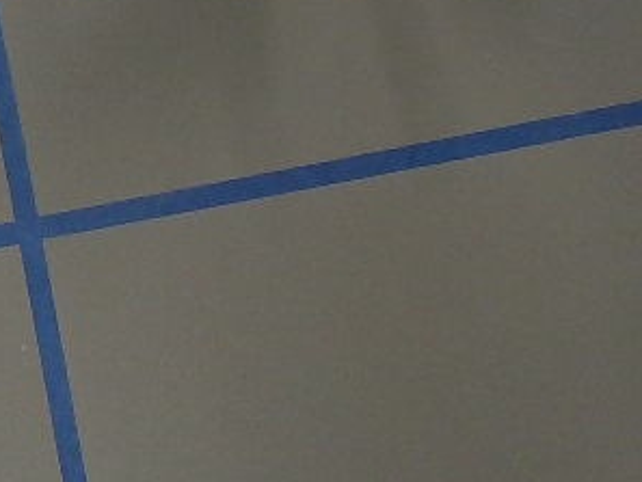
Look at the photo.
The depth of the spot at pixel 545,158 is 42.3 centimetres.
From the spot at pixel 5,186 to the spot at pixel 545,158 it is 22.8 centimetres.
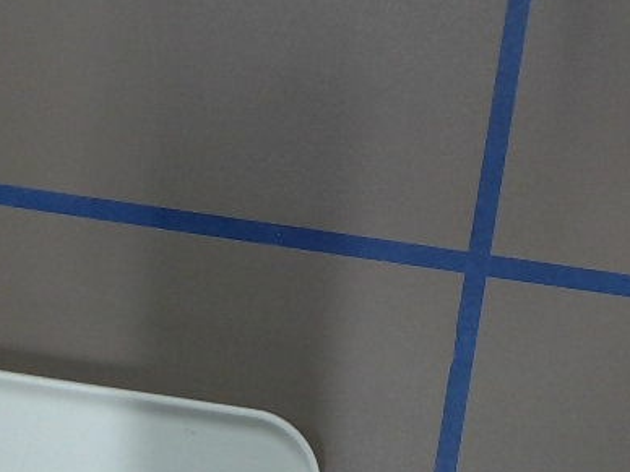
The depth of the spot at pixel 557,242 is 33.5 centimetres.
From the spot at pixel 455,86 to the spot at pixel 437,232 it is 6.7 centimetres.
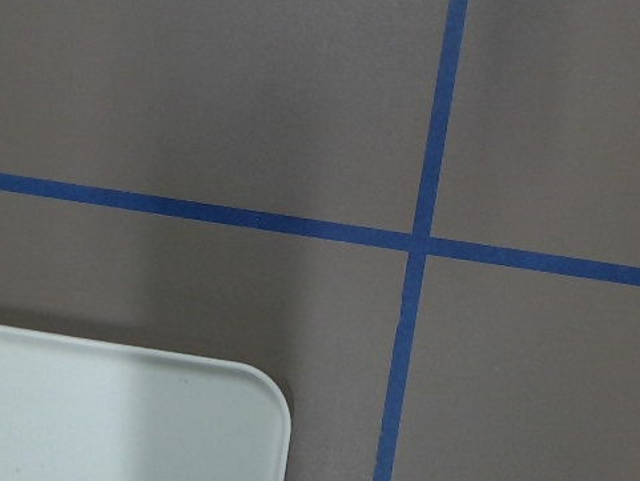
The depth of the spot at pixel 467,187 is 34.3 centimetres.
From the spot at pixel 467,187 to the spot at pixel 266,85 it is 12.6 centimetres.
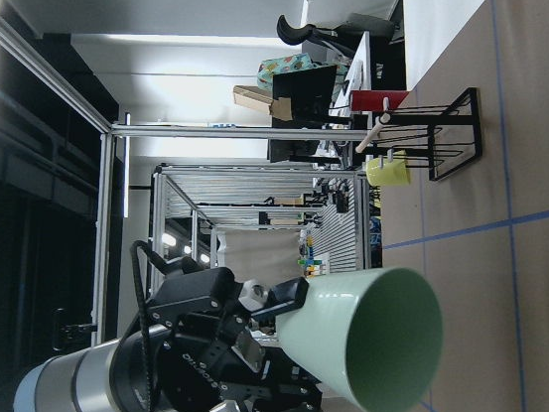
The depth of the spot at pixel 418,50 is 121.2 centimetres.
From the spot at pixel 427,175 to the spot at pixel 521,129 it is 36.9 centimetres.
